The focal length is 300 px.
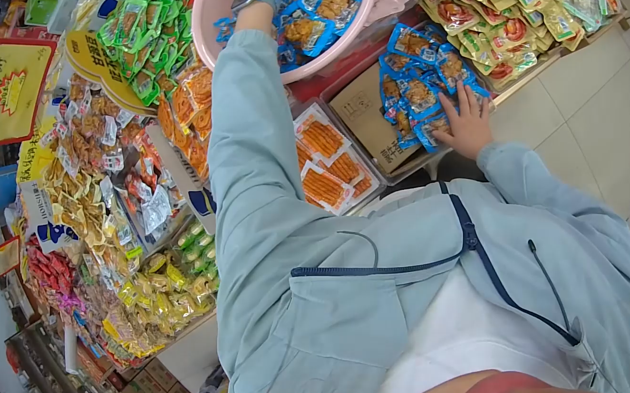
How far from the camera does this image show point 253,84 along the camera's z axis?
1.038 ft

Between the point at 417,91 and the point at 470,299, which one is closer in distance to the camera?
the point at 470,299

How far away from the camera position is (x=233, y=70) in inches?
12.51

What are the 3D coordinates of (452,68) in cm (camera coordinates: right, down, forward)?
(27.0, -26.1, 50.7)

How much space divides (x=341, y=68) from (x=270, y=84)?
32.1 cm

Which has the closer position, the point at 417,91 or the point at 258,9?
the point at 258,9

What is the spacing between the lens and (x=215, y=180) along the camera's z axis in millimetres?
305

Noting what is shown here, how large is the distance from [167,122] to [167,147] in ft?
0.222

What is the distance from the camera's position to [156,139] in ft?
1.992

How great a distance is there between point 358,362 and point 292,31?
0.433 metres

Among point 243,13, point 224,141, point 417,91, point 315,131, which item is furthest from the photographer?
point 315,131

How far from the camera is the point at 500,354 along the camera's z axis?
0.463ft

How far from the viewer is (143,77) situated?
57.0 centimetres

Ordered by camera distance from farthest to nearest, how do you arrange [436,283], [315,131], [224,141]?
[315,131], [224,141], [436,283]

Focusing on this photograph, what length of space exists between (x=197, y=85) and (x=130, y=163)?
0.425m

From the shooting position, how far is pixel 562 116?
3.426 feet

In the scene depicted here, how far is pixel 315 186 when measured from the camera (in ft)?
2.063

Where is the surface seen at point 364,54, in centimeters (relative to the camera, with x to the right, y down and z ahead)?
(9.9, -31.2, 58.7)

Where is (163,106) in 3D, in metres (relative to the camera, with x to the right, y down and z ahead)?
(-0.346, -0.193, 0.573)

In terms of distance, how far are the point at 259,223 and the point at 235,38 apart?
245 mm

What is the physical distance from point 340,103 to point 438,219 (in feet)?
1.417

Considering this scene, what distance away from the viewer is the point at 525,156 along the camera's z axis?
0.394 metres

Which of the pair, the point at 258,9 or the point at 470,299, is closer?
the point at 470,299
